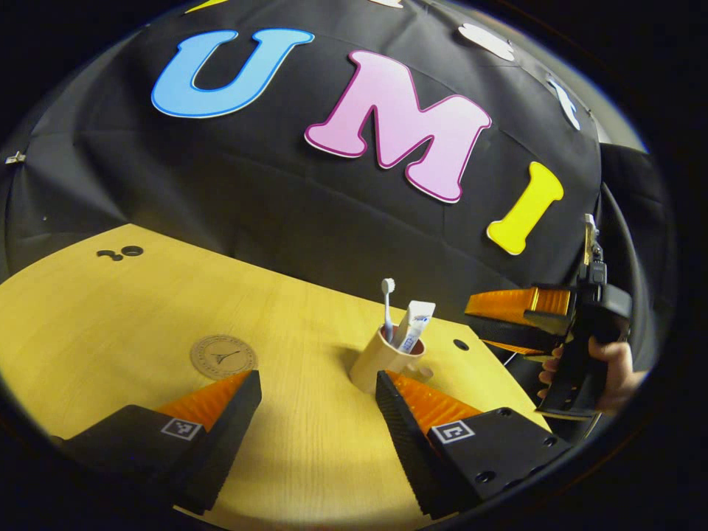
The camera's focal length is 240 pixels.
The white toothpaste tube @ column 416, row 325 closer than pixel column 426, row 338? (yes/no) yes
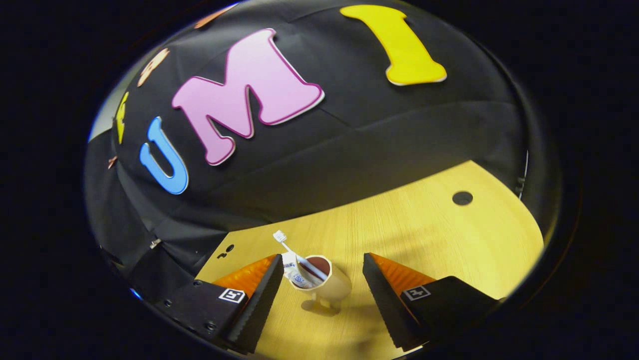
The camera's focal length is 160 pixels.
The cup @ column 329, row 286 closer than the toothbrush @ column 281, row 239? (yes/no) yes
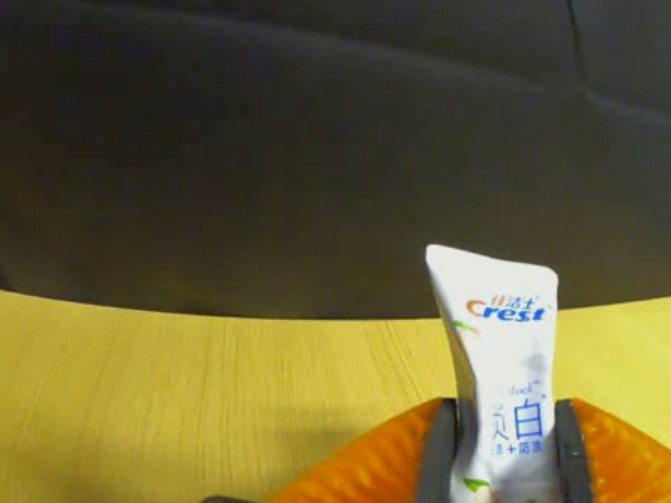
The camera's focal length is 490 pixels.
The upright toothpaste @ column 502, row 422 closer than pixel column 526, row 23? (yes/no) yes
